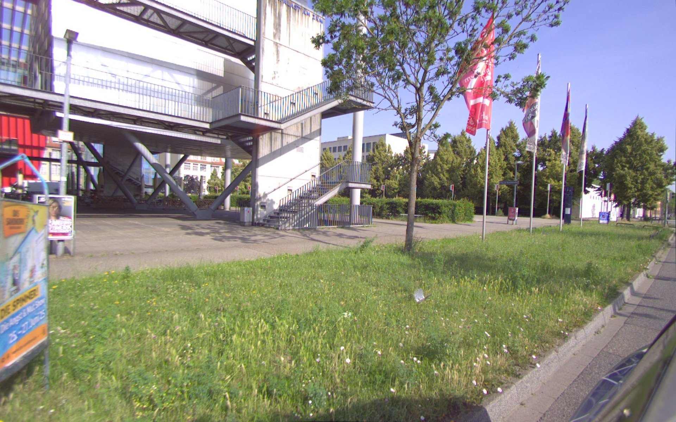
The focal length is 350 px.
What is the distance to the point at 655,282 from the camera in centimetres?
724

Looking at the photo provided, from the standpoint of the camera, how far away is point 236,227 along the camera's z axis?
15.4m

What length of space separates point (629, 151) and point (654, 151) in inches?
82.0

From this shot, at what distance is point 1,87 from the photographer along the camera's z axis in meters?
1.99

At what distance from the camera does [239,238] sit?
38.4ft

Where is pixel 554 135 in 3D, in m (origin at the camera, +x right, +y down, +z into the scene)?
(29.57, -9.18, 46.74)

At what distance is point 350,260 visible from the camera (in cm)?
723

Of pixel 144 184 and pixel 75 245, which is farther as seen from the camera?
pixel 144 184

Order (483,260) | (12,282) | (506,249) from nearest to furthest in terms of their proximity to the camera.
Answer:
1. (12,282)
2. (483,260)
3. (506,249)

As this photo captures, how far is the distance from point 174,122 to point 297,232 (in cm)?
641

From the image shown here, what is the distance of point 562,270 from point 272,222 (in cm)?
1210

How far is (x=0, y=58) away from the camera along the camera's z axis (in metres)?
1.96

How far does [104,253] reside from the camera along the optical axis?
778 cm

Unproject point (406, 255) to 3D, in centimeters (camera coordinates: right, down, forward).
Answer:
(172, 109, 821)

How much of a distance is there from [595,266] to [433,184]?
151ft

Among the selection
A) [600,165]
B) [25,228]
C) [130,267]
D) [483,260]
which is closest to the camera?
[25,228]

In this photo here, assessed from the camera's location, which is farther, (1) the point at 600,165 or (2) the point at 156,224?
(1) the point at 600,165

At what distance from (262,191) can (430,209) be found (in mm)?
12239

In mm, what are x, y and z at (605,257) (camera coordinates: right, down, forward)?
(6858, 1237, 8804)

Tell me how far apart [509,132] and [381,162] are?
23096 millimetres

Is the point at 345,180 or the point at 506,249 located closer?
the point at 506,249

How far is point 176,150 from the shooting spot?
20766 mm

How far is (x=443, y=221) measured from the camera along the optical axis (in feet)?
75.4
